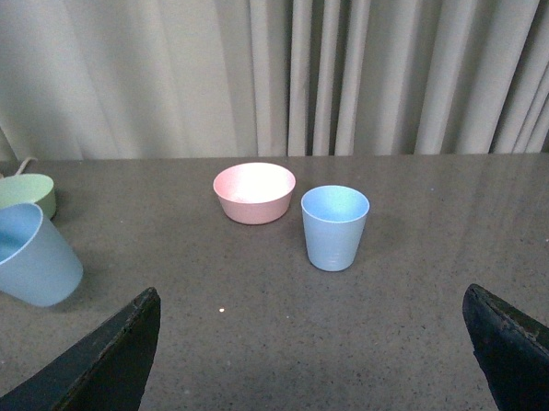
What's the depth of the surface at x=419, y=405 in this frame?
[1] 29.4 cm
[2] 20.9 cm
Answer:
1
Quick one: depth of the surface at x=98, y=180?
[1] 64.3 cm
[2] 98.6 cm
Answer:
1
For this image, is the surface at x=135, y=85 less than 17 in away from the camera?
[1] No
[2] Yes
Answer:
1
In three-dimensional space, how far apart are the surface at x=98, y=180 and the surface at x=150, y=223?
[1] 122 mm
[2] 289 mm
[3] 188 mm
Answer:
3
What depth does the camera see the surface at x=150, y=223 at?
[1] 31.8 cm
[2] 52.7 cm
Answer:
2
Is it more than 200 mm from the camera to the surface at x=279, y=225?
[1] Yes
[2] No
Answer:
1
